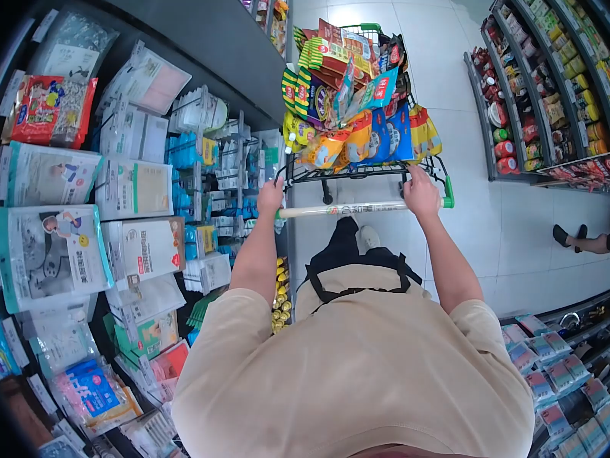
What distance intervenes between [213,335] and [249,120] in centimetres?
122.2

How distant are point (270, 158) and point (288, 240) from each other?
0.547 meters

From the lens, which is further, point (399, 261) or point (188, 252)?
point (188, 252)

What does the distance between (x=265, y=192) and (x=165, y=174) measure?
40.2 centimetres

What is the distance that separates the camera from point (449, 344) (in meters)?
0.233

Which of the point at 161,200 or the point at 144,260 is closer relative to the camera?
the point at 144,260

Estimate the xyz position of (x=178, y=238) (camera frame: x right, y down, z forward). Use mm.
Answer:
(-446, 32, 737)

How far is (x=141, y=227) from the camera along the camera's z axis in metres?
0.590

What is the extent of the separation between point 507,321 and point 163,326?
220.9cm

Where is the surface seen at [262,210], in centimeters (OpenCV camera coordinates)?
(-11.4, -4.8, 61.9)

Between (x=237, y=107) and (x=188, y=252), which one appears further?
(x=237, y=107)

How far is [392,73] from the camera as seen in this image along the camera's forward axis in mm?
551

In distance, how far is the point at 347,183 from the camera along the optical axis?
1484 millimetres

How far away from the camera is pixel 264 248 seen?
48.9 centimetres

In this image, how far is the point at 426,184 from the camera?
0.527 m

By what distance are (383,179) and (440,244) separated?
1.104 meters

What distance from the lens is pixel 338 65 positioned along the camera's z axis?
0.651 metres

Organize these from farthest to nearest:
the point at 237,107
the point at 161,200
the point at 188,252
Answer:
the point at 237,107, the point at 188,252, the point at 161,200

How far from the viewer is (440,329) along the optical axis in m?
0.274

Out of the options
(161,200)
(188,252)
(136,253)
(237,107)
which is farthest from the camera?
(237,107)

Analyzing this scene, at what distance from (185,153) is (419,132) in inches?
33.91

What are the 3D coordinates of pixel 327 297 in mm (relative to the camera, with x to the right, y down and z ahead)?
(49, 154, 512)

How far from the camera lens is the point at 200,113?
829 millimetres
